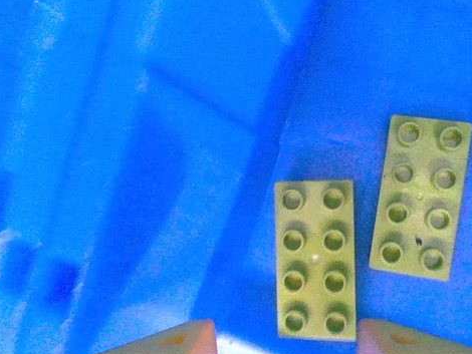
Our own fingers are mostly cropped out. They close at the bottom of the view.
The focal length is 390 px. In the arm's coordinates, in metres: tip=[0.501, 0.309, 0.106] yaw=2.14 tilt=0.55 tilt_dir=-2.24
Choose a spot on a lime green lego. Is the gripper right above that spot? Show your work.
Lime green lego: at (313, 210)
Spot straight below the gripper: (318, 289)
Error right in the image: about -0.001 m
Error up in the image: about 0.032 m
Image right, in the arm's axes = (cos(yaw), sin(yaw)) = (cos(2.14), sin(2.14)) = (-0.539, 0.842)
Image up, in the arm's axes = (-sin(yaw), cos(yaw)) = (-0.842, -0.539)
Move = error right * image right + error up * image up = -0.001 * (-0.539, 0.842) + 0.032 * (-0.842, -0.539) = (-0.026, -0.018) m
New position = tip + move = (0.501, 0.309) + (-0.026, -0.018) = (0.475, 0.291) m
Distance to move = sqrt((-0.026)^2 + (-0.018)^2) = 0.032 m
Lined up (within 0.02 m)? 0.032 >= 0.02, so no
